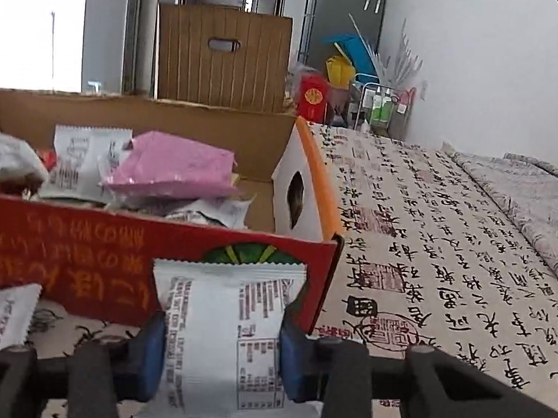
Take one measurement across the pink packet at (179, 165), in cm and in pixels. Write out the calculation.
Real size: about 6.4 cm
Endpoints: (120, 162), (232, 168)
Apparent size = sqrt((232 - 120)^2 + (168 - 162)^2) = 112 px
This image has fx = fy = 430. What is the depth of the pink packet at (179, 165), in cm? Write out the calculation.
Depth = focal length * real size / apparent size = 430 * 6.4 / 112 = 24.6 cm
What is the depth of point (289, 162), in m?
0.347
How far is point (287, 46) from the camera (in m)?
1.139
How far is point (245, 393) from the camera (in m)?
0.115
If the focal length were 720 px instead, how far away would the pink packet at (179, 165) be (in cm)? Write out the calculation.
Depth = focal length * real size / apparent size = 720 * 6.4 / 112 = 41.1 cm
